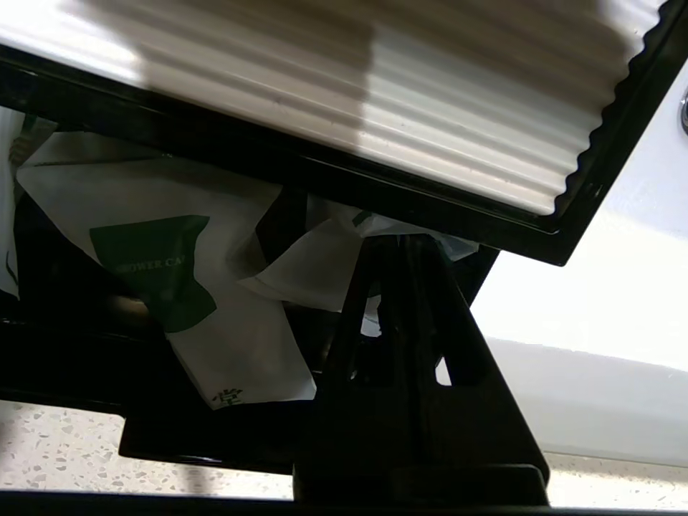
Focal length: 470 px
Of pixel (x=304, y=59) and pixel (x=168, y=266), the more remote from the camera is pixel (x=168, y=266).
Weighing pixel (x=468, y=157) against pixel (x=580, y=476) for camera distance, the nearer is pixel (x=468, y=157).
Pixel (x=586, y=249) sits 39.1 cm from the camera.
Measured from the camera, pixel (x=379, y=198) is 9.7 cm away.
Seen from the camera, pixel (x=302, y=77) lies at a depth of 8.9 cm.
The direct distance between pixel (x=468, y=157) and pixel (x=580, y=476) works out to 28.0 cm.
